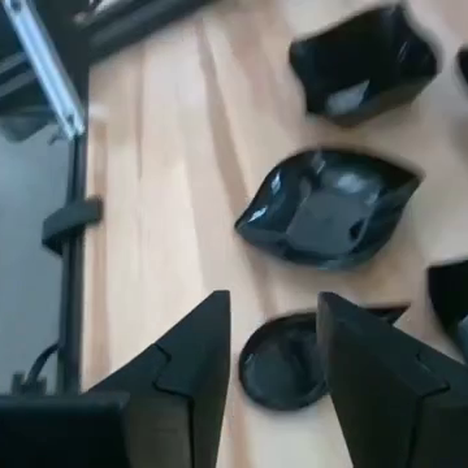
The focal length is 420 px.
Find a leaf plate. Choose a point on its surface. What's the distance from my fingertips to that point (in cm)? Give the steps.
Where the fingertips would meet: at (274, 307), depth ≈ 10.9 cm
Leaf plate: at (329, 207), depth ≈ 26.0 cm
Forward = object depth − fingertip depth = 26.0 − 10.9 = 15.1 cm
Right of the fingertips ≈ 4.8 cm
Down from the fingertips ≈ -3.6 cm
Straight-line distance = √(forward² + right² + down²) = √(15.1² + 4.8² + (-3.6)²) = 16.2 cm
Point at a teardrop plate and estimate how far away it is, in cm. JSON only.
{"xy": [287, 362], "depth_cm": 23.2}
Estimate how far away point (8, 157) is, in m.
2.116
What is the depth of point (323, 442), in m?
0.216
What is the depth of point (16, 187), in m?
1.961
